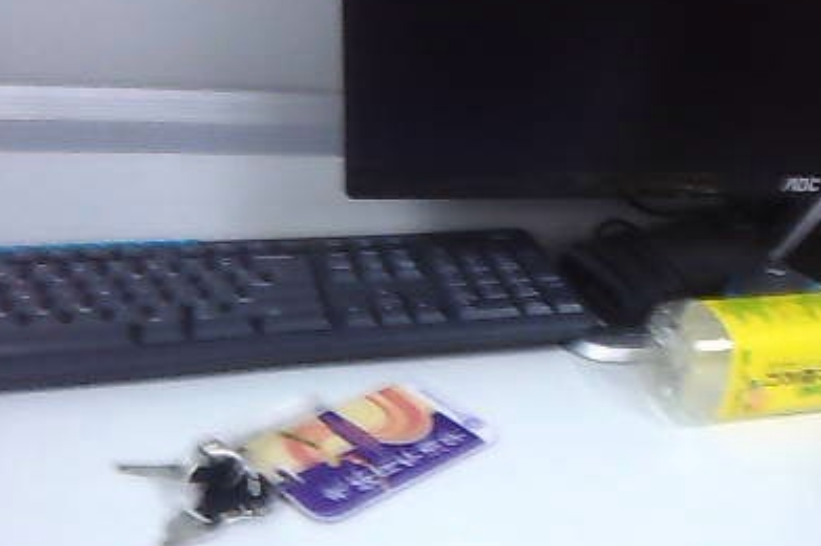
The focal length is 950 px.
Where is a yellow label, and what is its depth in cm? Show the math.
Pixel: (798, 345)
Edge pixels: (785, 294), (797, 411)
Apparent size = sqrt((797 - 785)**2 + (411 - 294)**2) = 118 px
Real size ~ 6.4 cm
Depth = focal length * real size / apparent size = 950 * 6.4 / 118 = 51.5 cm
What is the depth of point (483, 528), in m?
0.419
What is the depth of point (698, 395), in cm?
49.5
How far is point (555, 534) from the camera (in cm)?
42.2
